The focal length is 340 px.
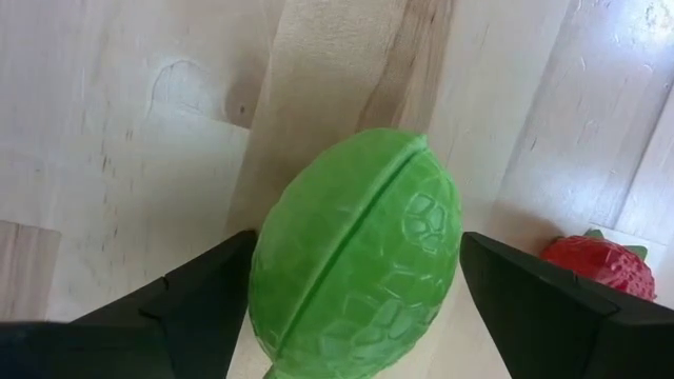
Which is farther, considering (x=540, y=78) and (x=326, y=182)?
(x=540, y=78)

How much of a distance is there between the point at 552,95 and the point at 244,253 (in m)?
0.114

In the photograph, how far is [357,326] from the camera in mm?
77

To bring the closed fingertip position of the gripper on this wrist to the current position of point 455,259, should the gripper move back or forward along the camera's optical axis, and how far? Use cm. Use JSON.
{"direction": "back", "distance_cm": 2.1}

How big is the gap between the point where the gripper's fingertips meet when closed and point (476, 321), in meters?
0.061

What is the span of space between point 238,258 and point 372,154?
0.044m

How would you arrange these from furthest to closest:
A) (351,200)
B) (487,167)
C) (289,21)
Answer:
(487,167) > (289,21) > (351,200)

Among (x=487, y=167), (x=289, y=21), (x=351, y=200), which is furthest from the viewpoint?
(x=487, y=167)

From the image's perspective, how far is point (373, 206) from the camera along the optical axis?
75mm

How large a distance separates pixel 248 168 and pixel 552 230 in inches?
4.53

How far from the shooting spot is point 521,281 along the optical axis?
78 mm

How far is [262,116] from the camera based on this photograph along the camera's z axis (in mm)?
102

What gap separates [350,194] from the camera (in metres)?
0.076

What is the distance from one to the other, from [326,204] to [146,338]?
4.1 centimetres

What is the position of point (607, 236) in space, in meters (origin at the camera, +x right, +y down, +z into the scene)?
(0.109, 0.019, 0.137)

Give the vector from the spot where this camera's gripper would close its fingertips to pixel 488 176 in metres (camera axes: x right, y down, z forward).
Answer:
(0.043, -0.023, 0.011)

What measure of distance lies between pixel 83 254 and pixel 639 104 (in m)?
0.195

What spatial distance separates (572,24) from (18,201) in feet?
0.585

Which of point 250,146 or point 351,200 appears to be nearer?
point 351,200

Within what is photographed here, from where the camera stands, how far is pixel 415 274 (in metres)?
0.078

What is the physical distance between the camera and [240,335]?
117mm

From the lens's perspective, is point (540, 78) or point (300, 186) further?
point (540, 78)

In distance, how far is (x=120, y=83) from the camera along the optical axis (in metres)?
0.093

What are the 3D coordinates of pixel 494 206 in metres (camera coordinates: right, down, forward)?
(0.057, 0.007, 0.124)

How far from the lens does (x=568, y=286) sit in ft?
0.227

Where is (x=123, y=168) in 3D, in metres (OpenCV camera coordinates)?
(-0.061, -0.006, 0.098)

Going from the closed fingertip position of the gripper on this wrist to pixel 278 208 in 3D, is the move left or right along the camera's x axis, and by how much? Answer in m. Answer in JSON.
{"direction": "left", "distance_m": 0.025}
